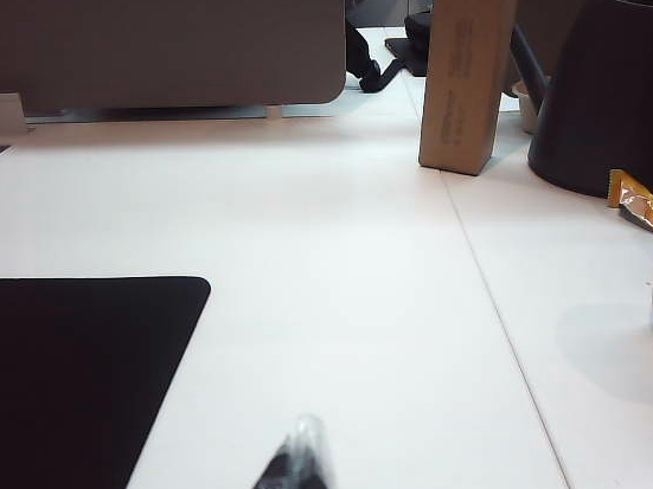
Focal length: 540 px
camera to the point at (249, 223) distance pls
48.5 cm.

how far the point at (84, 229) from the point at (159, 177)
11.8 cm.

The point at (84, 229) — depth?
48.4 cm.

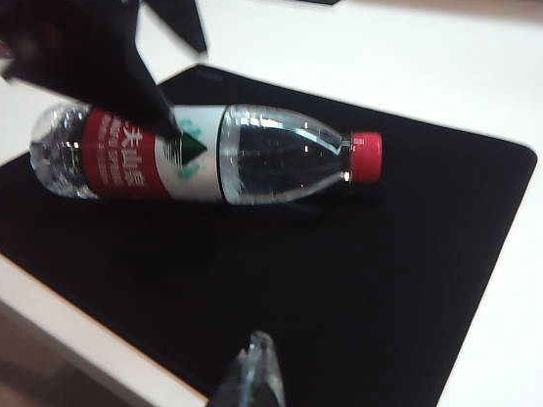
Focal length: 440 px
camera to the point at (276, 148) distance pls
27.3 cm.

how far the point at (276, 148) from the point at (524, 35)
41.6 cm.

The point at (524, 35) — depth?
51.3 cm.

